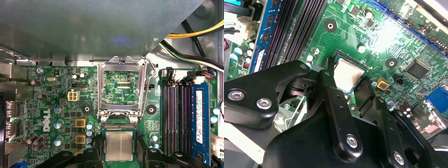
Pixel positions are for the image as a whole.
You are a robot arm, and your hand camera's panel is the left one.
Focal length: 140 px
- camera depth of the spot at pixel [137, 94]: 15 centimetres
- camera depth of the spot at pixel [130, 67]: 14 centimetres
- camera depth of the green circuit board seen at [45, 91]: 16 centimetres
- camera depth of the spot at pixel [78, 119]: 15 centimetres
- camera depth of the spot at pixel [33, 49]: 13 centimetres
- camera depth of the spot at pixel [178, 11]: 6 centimetres
